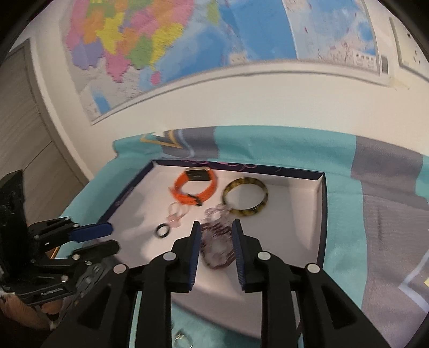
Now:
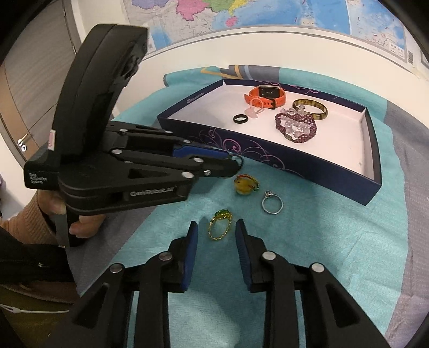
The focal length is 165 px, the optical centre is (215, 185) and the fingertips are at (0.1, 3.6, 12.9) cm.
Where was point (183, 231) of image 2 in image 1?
out of view
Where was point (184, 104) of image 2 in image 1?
[114, 209]
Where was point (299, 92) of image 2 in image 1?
[233, 169]
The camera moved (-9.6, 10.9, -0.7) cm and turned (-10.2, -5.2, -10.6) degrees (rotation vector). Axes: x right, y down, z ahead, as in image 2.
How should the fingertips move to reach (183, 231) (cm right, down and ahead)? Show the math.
In image 1: out of view, so can't triangulate
Depth: about 13.6 cm
Right of the camera: about -2.7 cm
Down from the camera: about 4.0 cm
Offset = (right, down, depth) - fingertips = (-2.7, 4.0, 13.6) - (0.1, 3.6, 12.9) = (-2.8, 0.4, 0.7) cm
Between the fingers? maybe
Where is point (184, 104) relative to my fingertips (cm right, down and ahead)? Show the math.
In image 1: (114, 209)
Lens distortion: too large to triangulate
Depth: about 26.3 cm
Right of the camera: about -5.5 cm
Down from the camera: about -14.3 cm
Offset = (right, down, depth) - fingertips = (-5.5, -14.3, 26.3) - (0.1, 3.6, 12.9) = (-5.6, -17.9, 13.4) cm
Between the fingers? no
